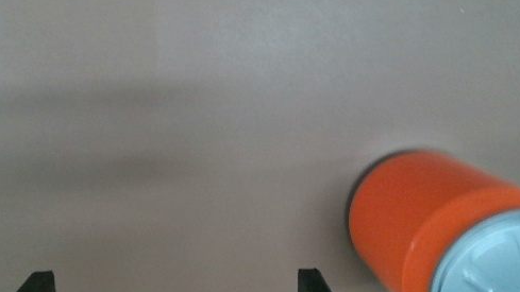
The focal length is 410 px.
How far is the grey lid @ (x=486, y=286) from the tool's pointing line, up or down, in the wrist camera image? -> down: 105 mm
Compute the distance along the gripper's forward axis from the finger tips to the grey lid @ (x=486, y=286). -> 184 mm
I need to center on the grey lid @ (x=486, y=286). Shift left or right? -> right
